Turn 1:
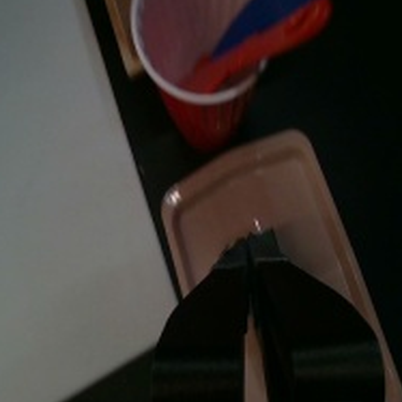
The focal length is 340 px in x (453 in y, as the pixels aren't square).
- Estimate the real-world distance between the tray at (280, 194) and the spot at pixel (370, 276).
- 10.0 cm
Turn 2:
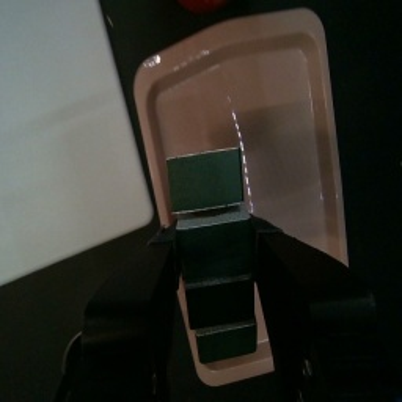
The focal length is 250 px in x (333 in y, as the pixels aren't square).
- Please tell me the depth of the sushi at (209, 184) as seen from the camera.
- 11.7 cm
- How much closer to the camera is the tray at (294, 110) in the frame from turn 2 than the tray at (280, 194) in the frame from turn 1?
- 11.4 cm
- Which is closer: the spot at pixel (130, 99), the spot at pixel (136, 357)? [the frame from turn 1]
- The spot at pixel (136, 357)
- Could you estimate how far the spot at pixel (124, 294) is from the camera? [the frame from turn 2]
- 7.7 cm
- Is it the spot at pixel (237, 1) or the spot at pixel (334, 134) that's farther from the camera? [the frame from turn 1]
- The spot at pixel (334, 134)
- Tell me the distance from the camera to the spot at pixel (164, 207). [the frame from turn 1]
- 31.2 cm
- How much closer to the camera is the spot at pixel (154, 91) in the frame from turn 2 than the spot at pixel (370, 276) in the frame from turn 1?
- 10.7 cm
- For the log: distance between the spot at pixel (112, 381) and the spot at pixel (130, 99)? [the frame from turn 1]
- 20.1 cm
